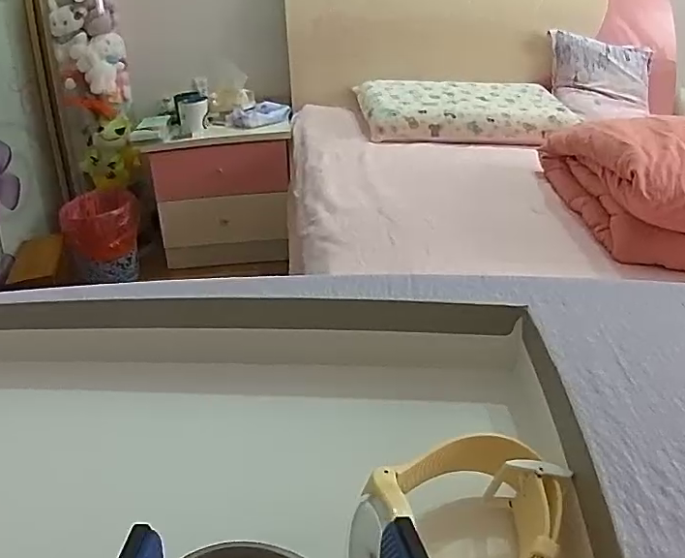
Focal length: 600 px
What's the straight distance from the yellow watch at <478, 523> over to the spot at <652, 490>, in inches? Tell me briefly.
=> The distance separating the yellow watch at <478, 523> and the spot at <652, 490> is roughly 3.1 in.
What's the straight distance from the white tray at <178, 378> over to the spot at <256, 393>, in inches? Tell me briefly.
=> The distance separating the white tray at <178, 378> and the spot at <256, 393> is roughly 1.5 in.
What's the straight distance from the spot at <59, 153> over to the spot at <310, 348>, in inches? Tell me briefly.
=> The distance separating the spot at <59, 153> and the spot at <310, 348> is roughly 82.8 in.
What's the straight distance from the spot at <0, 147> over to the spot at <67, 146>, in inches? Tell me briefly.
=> The distance separating the spot at <0, 147> and the spot at <67, 146> is roughly 16.8 in.
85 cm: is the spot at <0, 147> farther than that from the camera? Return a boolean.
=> true
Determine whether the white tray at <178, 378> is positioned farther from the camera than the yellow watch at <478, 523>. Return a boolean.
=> true
